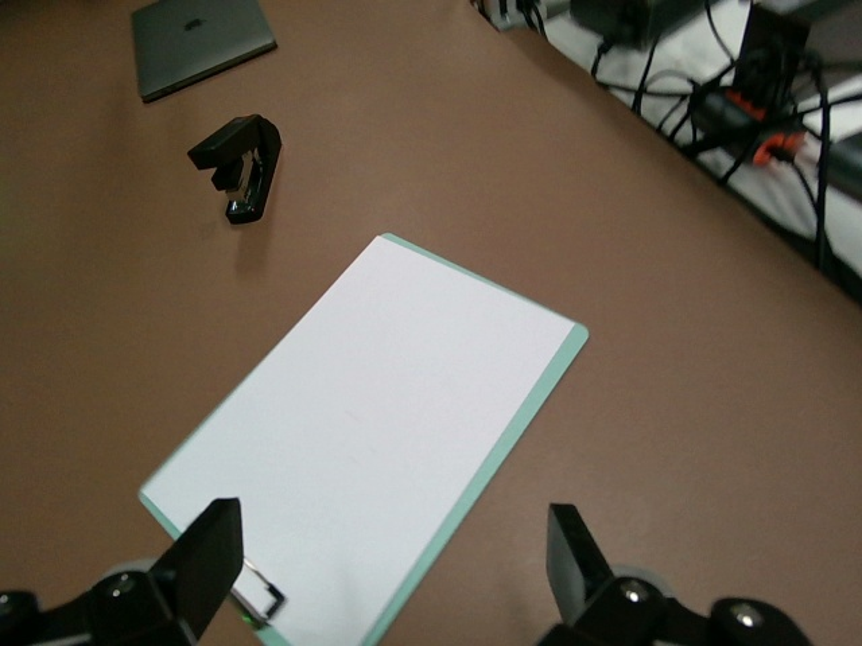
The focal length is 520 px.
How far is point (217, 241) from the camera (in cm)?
55.3
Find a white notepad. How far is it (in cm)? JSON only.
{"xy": [357, 444], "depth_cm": 39.2}
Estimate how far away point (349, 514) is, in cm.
36.5
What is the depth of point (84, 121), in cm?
75.6
